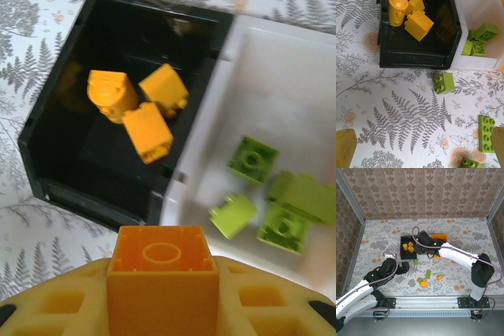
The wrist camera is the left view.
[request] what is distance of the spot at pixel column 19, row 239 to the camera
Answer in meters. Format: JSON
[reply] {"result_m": 0.266}
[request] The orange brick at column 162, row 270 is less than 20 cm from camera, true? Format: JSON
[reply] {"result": true}
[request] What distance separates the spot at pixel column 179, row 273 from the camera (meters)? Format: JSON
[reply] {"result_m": 0.071}
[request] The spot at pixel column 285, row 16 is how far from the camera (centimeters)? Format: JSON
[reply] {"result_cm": 27.4}
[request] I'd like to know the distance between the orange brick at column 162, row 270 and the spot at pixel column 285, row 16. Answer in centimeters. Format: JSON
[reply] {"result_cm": 29.3}
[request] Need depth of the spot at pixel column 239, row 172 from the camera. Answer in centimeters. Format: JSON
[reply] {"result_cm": 22.4}
